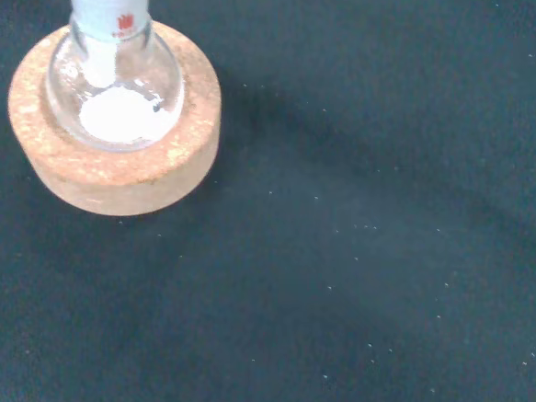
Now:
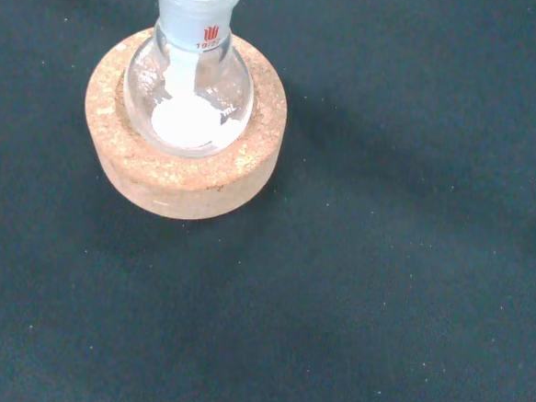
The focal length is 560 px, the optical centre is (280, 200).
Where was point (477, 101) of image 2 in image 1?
[419, 81]
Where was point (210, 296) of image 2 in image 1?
[150, 292]
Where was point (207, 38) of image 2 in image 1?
[122, 26]
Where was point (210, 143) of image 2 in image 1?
[142, 136]
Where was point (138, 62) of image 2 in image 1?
[58, 56]
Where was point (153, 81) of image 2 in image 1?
[73, 75]
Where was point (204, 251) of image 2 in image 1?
[144, 247]
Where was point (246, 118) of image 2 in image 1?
[178, 108]
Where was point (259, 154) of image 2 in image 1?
[192, 144]
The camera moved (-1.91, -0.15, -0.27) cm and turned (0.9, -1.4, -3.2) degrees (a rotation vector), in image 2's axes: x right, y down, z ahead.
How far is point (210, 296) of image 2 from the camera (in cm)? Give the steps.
Match in image 1: (150, 292)
Lens distortion: small
With the camera's turn undone = (150, 292) rotated by (-0.9, 1.4, 3.2) degrees = (159, 294)
Disparity in x = 159 − 210 = -51 px
Pixels from centre = 159 − 280 = -121 px
Depth = (focal length × move right − pixels from centre × move ahead) / disparity = (560 × (-1.91) − (-121) × (-0.27)) / (-51) = (-1069.6 − 32.67) / (-51) = -1102.27 / (-51) = 21.6 cm
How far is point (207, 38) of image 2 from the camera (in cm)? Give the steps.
Match in image 1: (122, 26)
Lens distortion: small
With the camera's turn undone = (122, 26) rotated by (-0.9, 1.4, 3.2) degrees = (147, 29)
Disparity in x = 147 − 207 = -60 px
Pixels from centre = 147 − 280 = -133 px
Depth = (focal length × move right − pixels from centre × move ahead) / disparity = (560 × (-1.91) − (-133) × (-0.27)) / (-60) = (-1069.6 − 35.91) / (-60) = -1105.51 / (-60) = 18.4 cm
